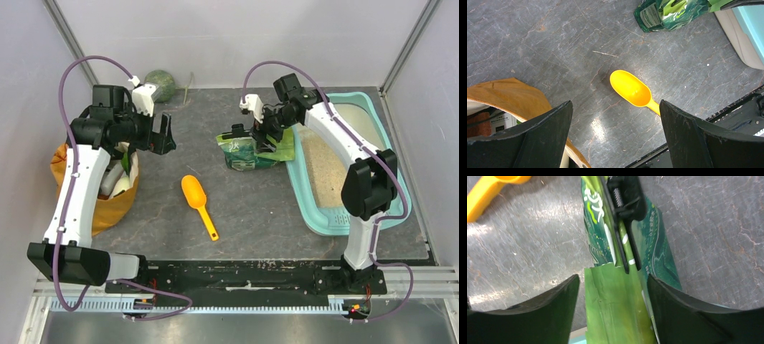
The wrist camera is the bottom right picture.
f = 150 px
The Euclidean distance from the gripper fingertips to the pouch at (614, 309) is 3.3 cm.
